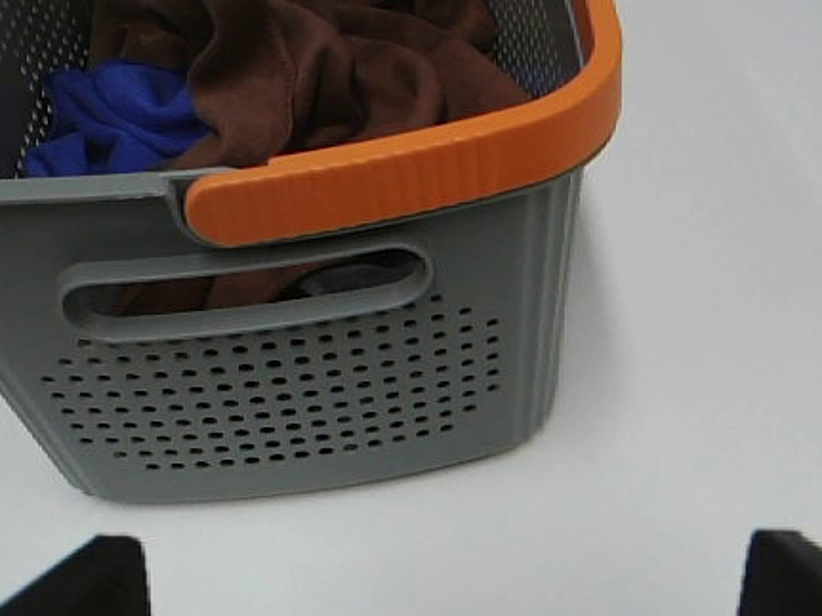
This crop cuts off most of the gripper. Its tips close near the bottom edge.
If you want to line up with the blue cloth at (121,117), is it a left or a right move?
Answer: Left
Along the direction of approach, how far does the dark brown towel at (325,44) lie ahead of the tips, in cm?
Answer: About 35.3 cm
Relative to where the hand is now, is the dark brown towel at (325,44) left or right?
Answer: Left
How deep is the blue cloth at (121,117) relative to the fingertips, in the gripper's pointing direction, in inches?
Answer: About 14.9 in
